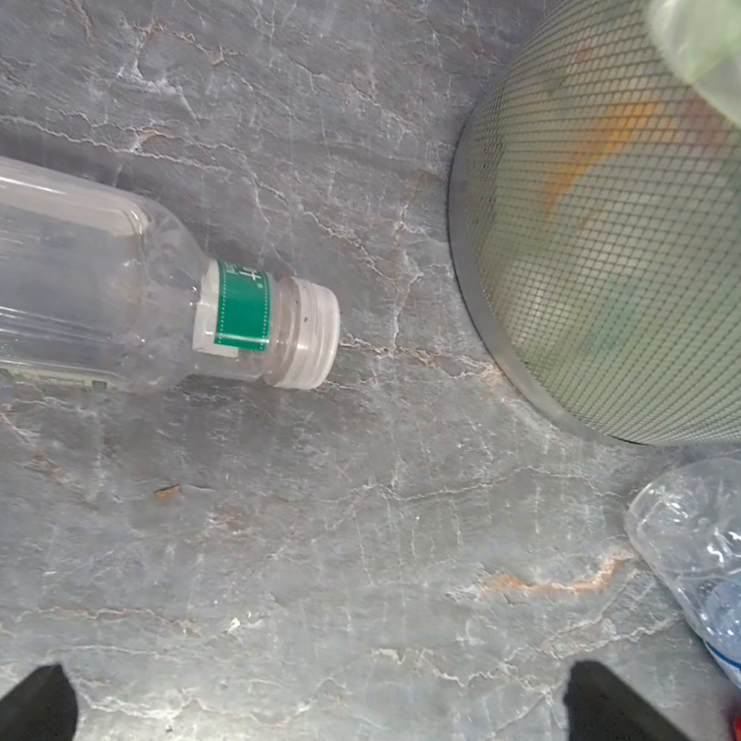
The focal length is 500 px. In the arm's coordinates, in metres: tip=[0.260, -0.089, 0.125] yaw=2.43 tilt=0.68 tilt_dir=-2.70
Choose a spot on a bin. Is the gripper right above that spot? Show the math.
Bin: pixel (665, 246)
Spot straight below the gripper: (214, 591)
Error right in the picture ~ 0.127 m
Error up in the picture ~ 0.110 m
Picture right, in the arm's axes = (cos(yaw), sin(yaw)) = (cos(2.43), sin(2.43)) = (-0.757, 0.653)
Picture up, in the arm's axes = (-sin(yaw), cos(yaw)) = (-0.653, -0.757)
Move = error right * picture right + error up * picture up = 0.127 * (-0.757, 0.653) + 0.110 * (-0.653, -0.757) = (-0.168, 0.000) m
Goal = tip + move = (0.260, -0.089) + (-0.168, 0.000) = (0.092, -0.089) m
Distance to move = sqrt((-0.168)**2 + 0.000**2) = 0.168 m
Lined up (within 0.02 m)? 0.168 >= 0.02, so no
